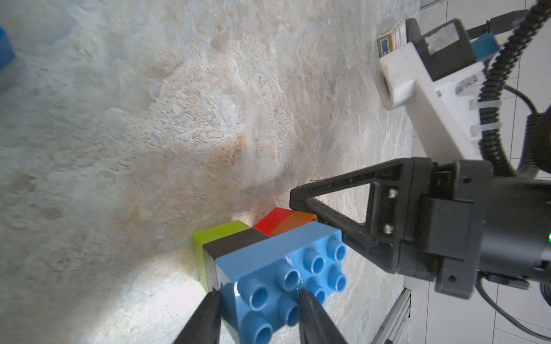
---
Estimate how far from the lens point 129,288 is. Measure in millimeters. ~90 mm
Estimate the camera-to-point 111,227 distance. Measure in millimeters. ~85 mm
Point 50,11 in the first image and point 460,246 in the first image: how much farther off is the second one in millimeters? ~46 mm
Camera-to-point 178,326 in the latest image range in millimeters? ~107 mm
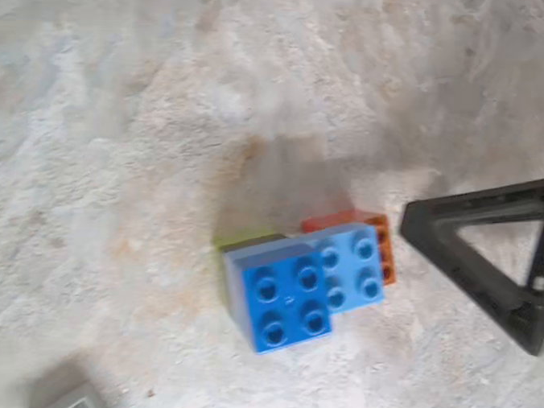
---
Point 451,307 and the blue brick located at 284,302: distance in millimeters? ~129 mm
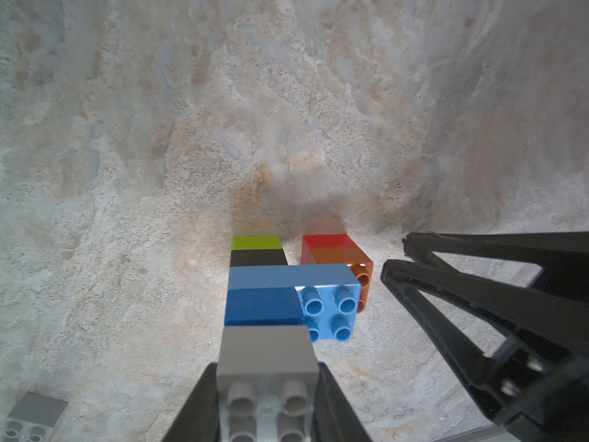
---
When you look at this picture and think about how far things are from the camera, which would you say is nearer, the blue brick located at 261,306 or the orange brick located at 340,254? The blue brick
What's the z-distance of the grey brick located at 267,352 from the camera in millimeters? ~77 mm
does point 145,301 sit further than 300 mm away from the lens No
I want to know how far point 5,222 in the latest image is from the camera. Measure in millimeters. ~126 mm
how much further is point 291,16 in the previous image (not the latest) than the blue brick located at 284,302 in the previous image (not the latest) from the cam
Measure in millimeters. ~49 mm
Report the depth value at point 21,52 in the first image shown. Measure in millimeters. ~66 mm
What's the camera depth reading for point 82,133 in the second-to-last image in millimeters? ~249 mm
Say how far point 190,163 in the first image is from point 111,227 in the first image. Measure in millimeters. ~45 mm
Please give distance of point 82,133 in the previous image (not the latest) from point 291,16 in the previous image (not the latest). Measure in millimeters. ~111 mm
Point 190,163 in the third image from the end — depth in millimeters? ~111 mm
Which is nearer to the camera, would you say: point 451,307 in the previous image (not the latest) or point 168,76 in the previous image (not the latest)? Point 168,76 in the previous image (not the latest)
